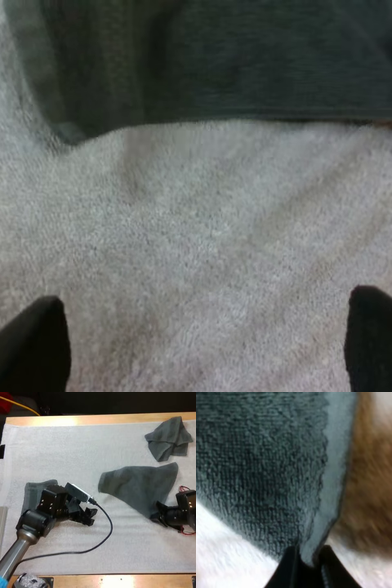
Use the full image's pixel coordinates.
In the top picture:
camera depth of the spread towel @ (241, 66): 306 millimetres
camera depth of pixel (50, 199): 258 millimetres
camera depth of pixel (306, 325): 264 millimetres
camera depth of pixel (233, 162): 289 millimetres
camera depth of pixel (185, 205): 273 millimetres
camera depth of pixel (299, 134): 305 millimetres
